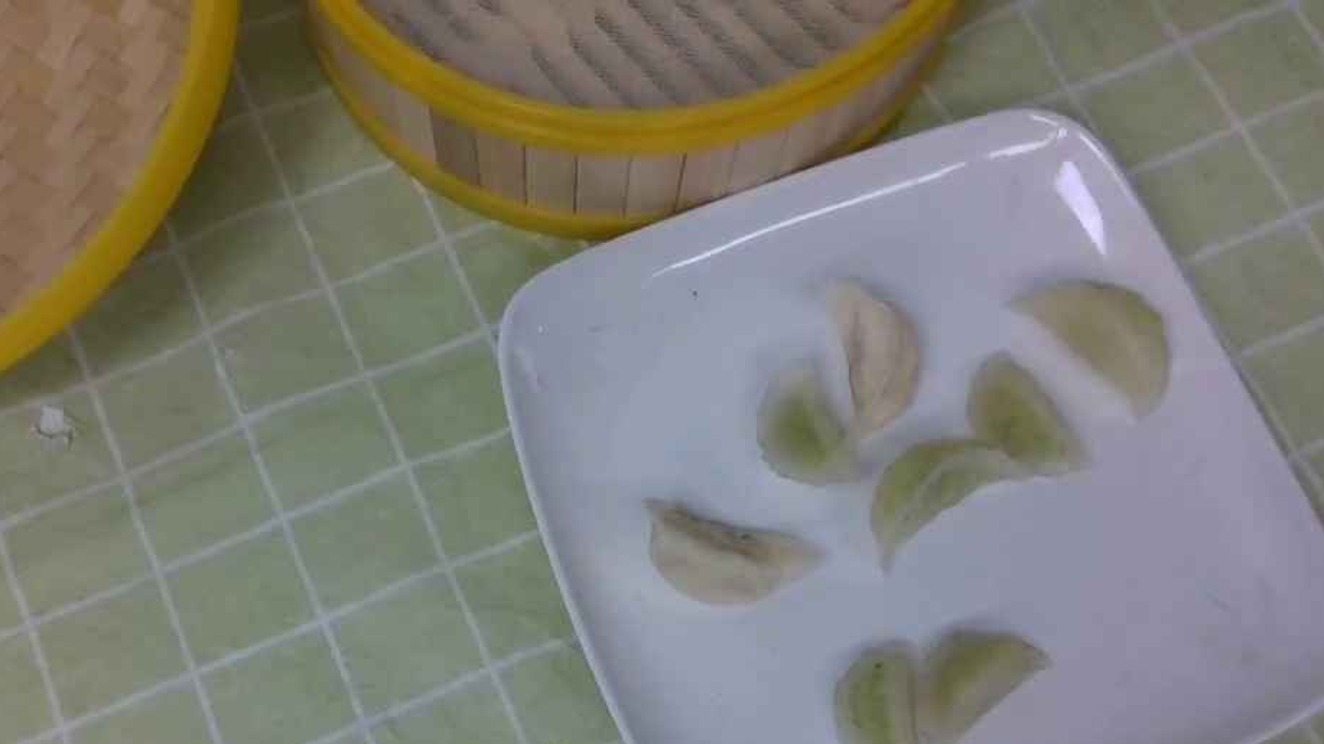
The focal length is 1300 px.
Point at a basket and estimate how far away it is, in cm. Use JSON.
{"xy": [585, 113], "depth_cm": 42.3}
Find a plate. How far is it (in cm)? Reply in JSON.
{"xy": [1150, 561], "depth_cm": 43.6}
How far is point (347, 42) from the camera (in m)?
0.448
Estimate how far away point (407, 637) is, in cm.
44.8
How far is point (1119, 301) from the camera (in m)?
0.446
